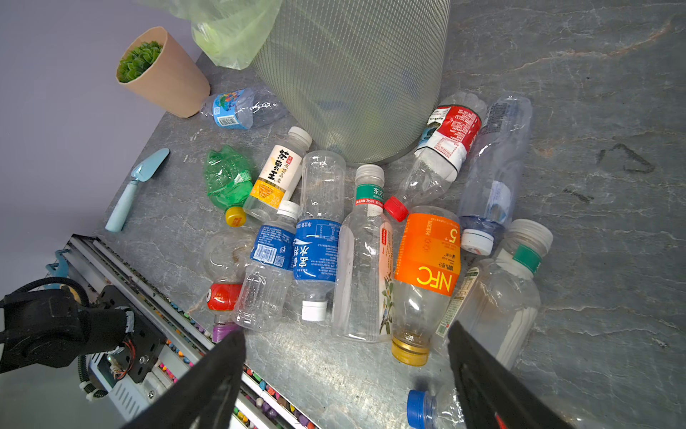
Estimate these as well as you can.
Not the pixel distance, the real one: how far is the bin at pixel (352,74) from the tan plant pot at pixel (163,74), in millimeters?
460mm
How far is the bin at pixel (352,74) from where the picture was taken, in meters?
0.215m
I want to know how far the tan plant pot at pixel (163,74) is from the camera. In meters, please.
0.467m
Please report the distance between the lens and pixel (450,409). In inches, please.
9.0in
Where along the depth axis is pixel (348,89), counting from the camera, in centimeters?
23.0cm
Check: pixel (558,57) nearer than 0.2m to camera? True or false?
false
